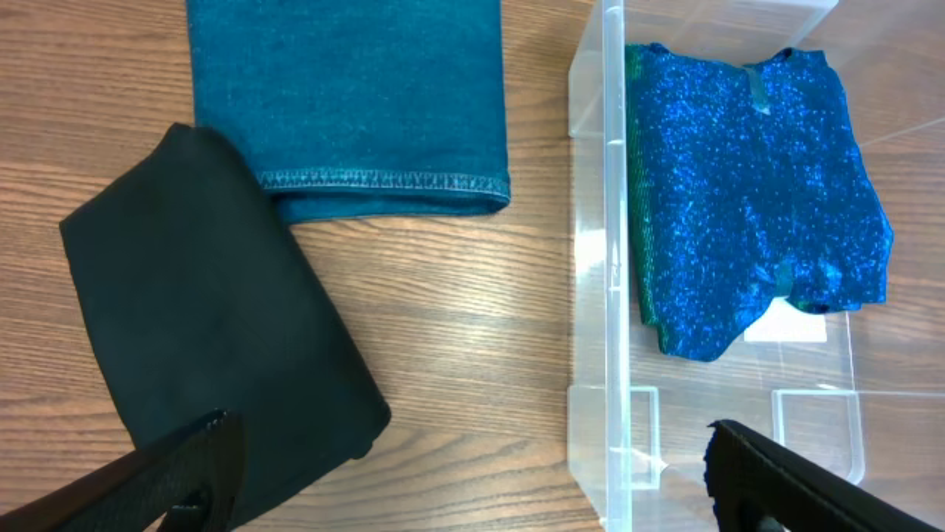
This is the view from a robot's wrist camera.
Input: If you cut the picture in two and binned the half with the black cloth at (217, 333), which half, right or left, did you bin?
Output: left
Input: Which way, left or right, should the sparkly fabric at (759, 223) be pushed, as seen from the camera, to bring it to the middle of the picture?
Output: left
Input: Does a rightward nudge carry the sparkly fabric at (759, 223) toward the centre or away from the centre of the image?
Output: away from the centre
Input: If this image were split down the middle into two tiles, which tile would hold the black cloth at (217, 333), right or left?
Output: left
